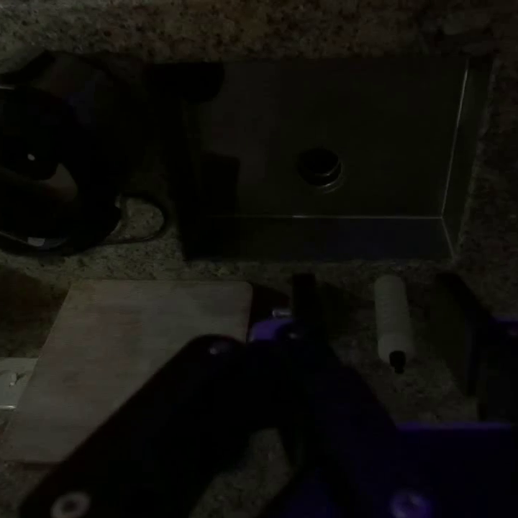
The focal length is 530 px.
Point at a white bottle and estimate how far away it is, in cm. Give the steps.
Pixel: (392, 317)
Edge pixels: (376, 325), (412, 322)
Apparent size = sqrt((412 - 376)^2 + (325 - 322)^2) = 36 px
Physical size: about 6.4 cm
Distance from the camera = focal length * physical size / apparent size = 530 * 6.4 / 36 = 94.2 cm
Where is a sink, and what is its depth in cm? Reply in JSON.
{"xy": [324, 237], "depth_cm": 108.6}
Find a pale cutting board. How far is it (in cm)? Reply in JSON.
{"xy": [129, 338], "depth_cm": 99.5}
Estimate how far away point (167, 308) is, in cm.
104.0
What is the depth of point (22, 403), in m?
0.915
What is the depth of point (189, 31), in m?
0.757
